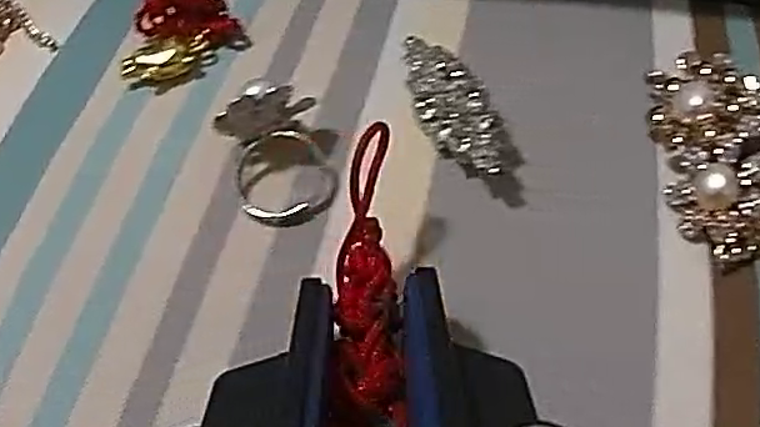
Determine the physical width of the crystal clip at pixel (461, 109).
~0.6 inches.
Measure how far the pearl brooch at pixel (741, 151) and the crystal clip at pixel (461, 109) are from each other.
~2.3 inches.
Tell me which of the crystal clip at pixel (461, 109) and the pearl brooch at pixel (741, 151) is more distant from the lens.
The crystal clip.
